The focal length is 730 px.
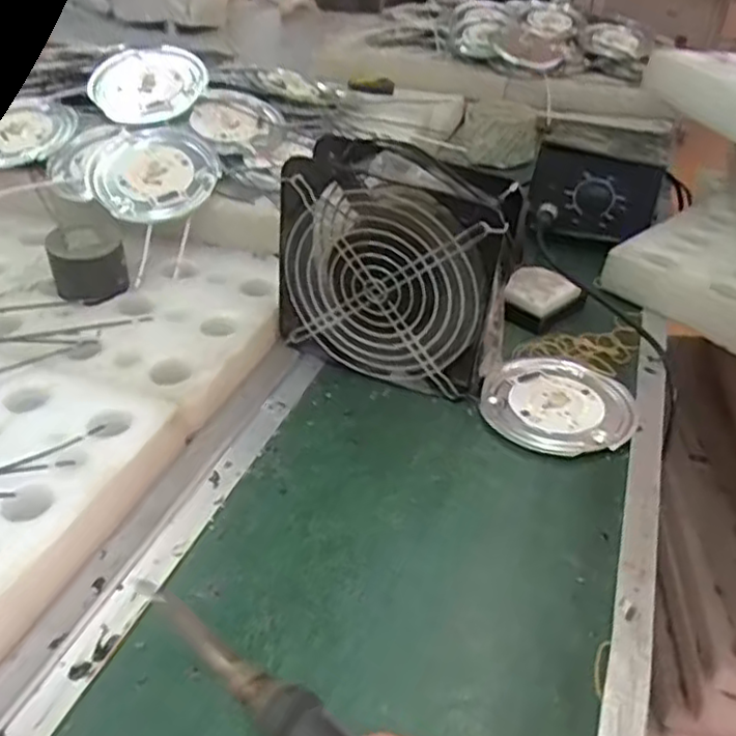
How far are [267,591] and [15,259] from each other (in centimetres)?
37.5

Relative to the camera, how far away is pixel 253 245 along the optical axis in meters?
0.61

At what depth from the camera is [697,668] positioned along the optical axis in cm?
75.2

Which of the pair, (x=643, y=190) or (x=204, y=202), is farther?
(x=643, y=190)

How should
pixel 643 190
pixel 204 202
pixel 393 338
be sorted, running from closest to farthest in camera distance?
pixel 393 338, pixel 204 202, pixel 643 190

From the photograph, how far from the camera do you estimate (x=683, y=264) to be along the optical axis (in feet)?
2.07

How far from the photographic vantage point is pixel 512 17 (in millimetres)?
1118

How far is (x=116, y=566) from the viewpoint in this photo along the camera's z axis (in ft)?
1.26

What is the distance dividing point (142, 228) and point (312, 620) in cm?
36.6

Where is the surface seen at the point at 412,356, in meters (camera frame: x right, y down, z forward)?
(0.030, -0.008, 0.503)

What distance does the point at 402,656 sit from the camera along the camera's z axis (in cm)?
35.2

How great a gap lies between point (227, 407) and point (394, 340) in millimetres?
123

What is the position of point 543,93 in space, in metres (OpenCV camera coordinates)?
(0.245, -0.383, 1.015)

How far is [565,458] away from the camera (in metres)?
0.47

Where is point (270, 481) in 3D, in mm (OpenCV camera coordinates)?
(-60, 69, 444)

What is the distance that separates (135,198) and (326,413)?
0.830ft

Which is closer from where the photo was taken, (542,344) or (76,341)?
(76,341)

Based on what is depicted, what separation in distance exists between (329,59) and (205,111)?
441 mm

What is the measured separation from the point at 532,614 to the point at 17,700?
24.6cm

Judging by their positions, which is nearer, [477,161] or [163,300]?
[163,300]

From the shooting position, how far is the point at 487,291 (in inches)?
18.56

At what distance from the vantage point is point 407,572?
1.289 feet

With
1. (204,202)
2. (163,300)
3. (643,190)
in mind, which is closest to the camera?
(163,300)
